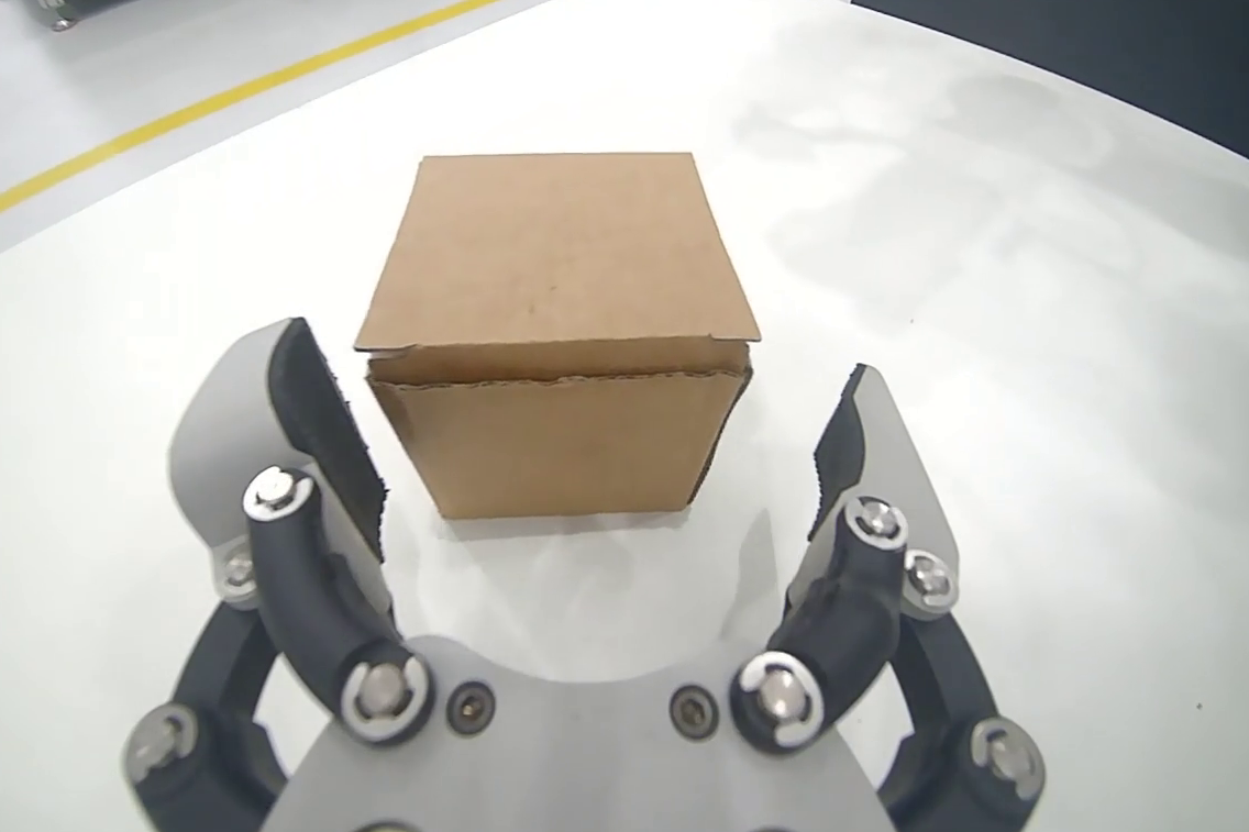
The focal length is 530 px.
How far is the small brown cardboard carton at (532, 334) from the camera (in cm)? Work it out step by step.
Actual span ≈ 8.2 cm
Edge pixels: (357, 339), (757, 329)
Span in pixels = sqrt((757 - 357)^2 + (339 - 329)^2) = 400 px
Distance = focal length * actual span / span in pixels = 530 * 8.2 / 400 = 10.9 cm
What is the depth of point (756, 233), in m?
0.258
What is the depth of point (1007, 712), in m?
0.137
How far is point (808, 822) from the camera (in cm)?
4.9
